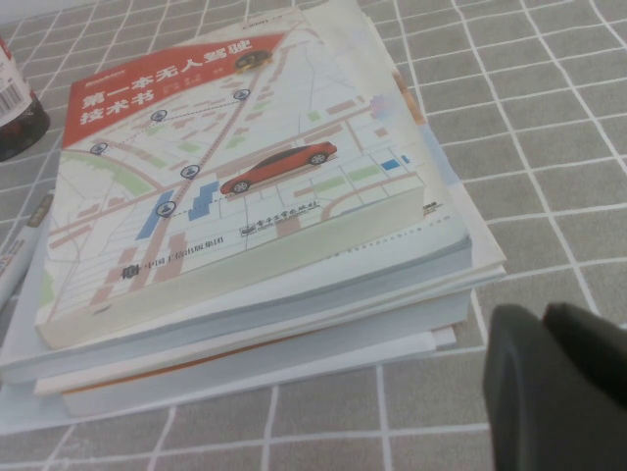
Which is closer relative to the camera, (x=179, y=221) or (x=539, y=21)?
(x=179, y=221)

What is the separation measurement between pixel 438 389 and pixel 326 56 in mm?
228

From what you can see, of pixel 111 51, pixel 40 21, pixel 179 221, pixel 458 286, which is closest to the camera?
pixel 458 286

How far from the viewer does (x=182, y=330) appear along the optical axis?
0.835 ft

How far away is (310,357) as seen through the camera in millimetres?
270

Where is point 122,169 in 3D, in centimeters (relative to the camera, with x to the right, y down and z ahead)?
(-10.5, -4.2, 34.2)

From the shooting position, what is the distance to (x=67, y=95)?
1.824 feet

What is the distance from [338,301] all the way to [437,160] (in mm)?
113

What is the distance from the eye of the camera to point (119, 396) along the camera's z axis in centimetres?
27.5

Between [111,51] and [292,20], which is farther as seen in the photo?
[111,51]

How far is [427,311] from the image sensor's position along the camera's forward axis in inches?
10.25

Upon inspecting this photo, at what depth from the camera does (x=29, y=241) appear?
38.5 cm

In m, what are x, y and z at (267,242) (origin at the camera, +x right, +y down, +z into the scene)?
(-0.016, 0.000, 0.257)

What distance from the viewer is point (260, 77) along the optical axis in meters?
0.379

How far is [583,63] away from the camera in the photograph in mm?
408

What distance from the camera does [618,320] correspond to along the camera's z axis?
10.06 inches

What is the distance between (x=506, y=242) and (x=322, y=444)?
0.139m

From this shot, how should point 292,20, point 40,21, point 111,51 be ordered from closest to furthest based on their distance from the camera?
point 292,20
point 111,51
point 40,21

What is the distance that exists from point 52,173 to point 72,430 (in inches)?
9.55

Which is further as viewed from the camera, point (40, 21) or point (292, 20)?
point (40, 21)

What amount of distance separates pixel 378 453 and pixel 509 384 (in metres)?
0.158

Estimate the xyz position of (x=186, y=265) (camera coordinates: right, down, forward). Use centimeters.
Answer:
(-5.2, 1.0, 26.0)

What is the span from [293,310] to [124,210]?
0.116 metres
